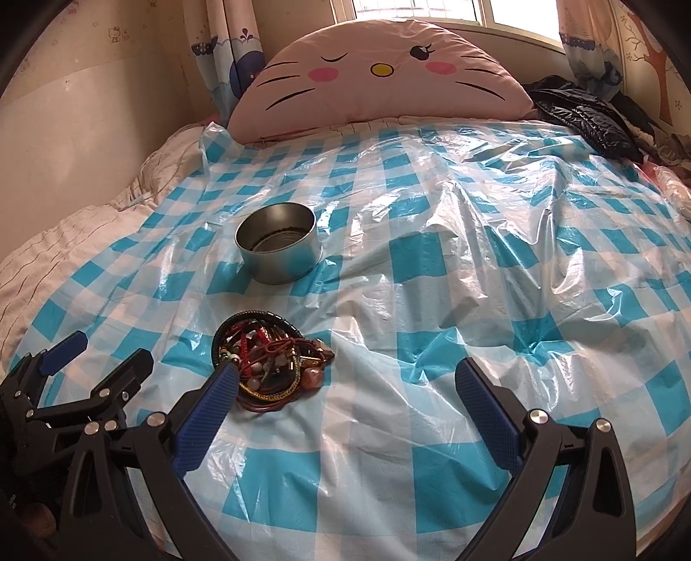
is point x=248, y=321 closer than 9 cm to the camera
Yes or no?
no
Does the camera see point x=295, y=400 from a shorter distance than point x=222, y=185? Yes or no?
yes
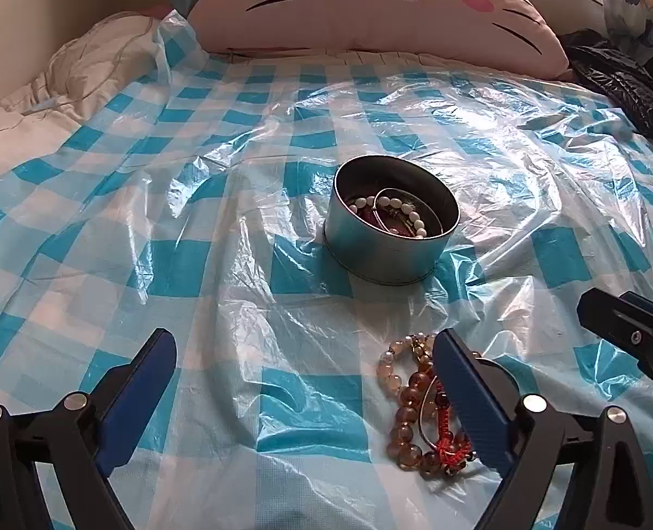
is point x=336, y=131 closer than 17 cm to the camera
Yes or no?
no
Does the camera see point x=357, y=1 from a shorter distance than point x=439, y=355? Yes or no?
no
